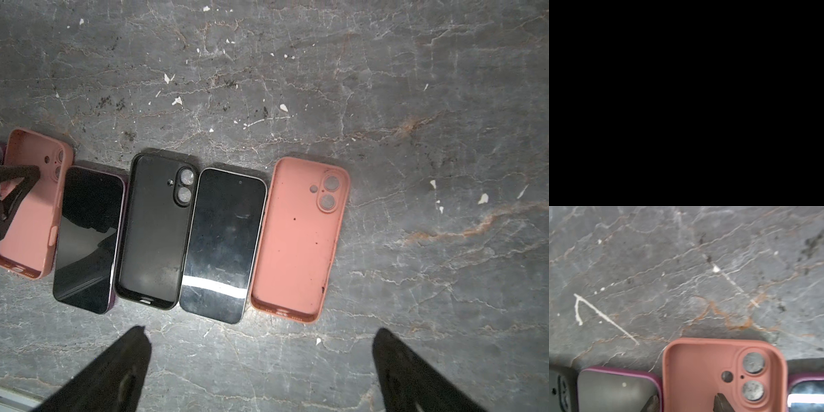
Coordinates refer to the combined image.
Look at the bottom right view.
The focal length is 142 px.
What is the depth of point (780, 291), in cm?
8.8
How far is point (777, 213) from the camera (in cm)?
8.6
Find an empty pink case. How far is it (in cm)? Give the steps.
Location: (703, 361)
Endpoints: (663, 397), (786, 397)
Size in pixels = 786 - 663 = 123 px
Physical size ~ 7.9 cm
Distance from the camera = focal length * physical size / size in pixels = 142 * 7.9 / 123 = 9.1 cm
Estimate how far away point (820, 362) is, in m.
0.086
